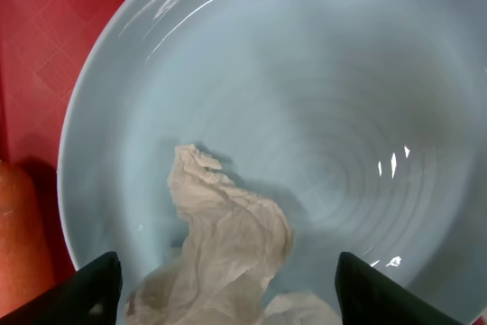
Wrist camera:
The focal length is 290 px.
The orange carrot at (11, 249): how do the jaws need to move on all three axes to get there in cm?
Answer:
7.4 cm left, 0.2 cm up and 0.5 cm forward
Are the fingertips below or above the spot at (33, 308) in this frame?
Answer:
above
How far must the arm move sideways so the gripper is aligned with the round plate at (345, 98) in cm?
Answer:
4.6 cm right
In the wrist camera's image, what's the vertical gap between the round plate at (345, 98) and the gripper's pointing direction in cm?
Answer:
4.4 cm up
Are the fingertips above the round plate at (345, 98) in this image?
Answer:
no
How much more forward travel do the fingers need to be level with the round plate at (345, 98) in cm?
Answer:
4.5 cm
